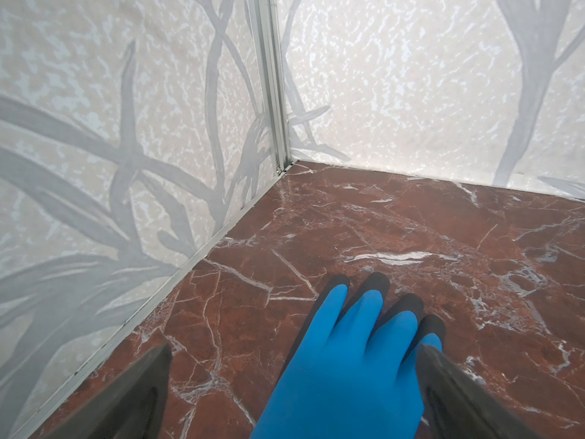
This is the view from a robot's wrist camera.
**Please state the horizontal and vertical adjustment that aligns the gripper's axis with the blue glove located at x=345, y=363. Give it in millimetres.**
Right by 40 mm and down by 84 mm.

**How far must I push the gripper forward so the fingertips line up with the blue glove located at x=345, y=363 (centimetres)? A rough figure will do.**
6 cm.

